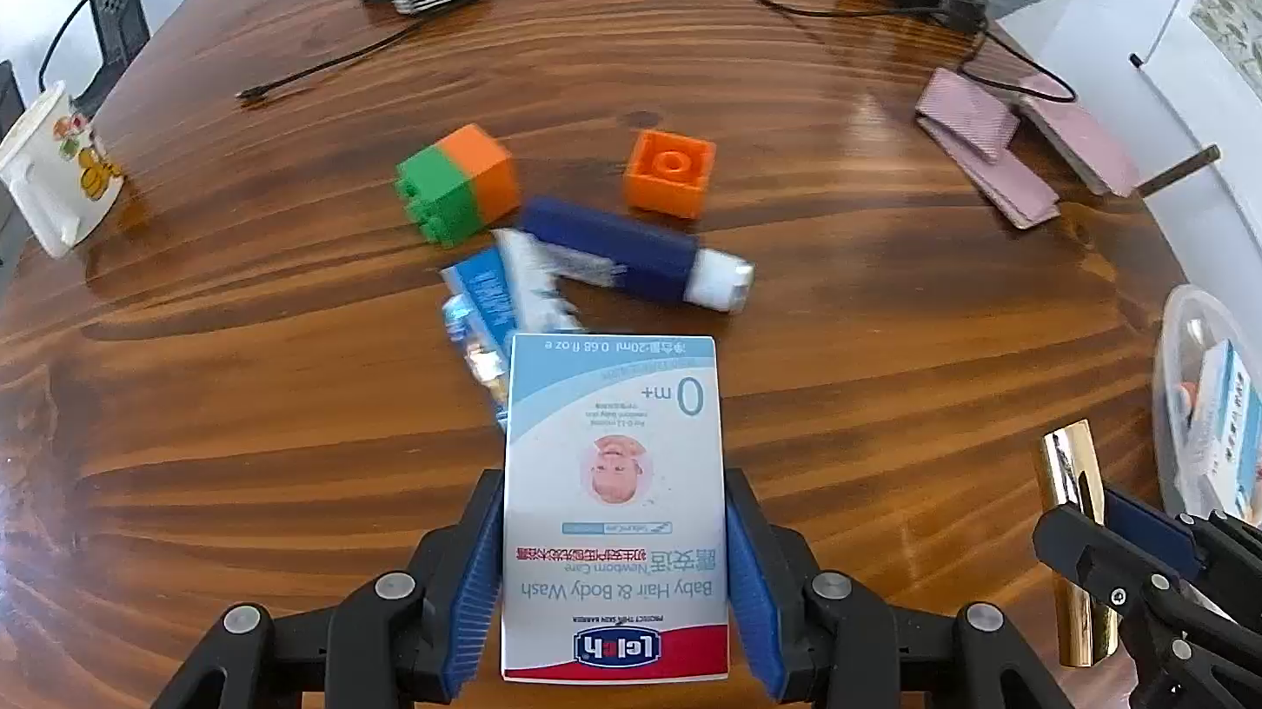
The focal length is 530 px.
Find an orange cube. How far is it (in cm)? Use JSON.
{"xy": [667, 173], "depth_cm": 21.3}
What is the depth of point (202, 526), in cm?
16.2
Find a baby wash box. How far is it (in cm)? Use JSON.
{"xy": [614, 573], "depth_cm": 9.8}
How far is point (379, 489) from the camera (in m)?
0.174
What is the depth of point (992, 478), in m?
0.172
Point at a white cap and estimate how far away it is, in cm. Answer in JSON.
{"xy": [720, 279], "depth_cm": 18.4}
